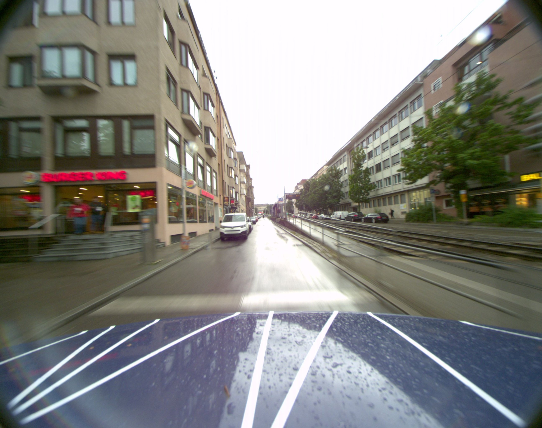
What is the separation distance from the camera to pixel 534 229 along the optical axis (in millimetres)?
12207

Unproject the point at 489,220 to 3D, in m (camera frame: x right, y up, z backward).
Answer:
(16.80, -0.30, -14.69)

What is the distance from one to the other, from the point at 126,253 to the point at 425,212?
84.5 ft

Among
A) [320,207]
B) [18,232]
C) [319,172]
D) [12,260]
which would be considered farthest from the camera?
[319,172]

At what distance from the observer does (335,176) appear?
47.2 m

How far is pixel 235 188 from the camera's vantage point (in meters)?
32.0

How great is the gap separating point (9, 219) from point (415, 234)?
24443 mm

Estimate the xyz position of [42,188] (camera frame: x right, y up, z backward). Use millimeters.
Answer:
(-11399, 1372, -9455)

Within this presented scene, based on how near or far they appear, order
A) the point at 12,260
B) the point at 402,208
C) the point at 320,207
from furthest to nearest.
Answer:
the point at 320,207
the point at 402,208
the point at 12,260

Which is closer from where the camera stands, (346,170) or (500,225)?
(500,225)

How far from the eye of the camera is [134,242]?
855 cm

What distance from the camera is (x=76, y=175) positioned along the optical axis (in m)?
9.42

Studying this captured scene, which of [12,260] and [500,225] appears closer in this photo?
[12,260]

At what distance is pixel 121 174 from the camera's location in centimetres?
954

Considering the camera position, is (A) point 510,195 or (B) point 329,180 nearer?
(A) point 510,195

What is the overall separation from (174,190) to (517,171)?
2711cm

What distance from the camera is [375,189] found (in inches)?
1425

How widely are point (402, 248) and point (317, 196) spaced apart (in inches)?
1608

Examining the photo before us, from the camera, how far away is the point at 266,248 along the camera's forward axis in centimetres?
936

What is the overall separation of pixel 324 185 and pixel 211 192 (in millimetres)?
34548

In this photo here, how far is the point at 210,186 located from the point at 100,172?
993cm

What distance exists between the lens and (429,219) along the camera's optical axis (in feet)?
65.4

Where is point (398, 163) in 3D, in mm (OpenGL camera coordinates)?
(19925, 8349, -30096)
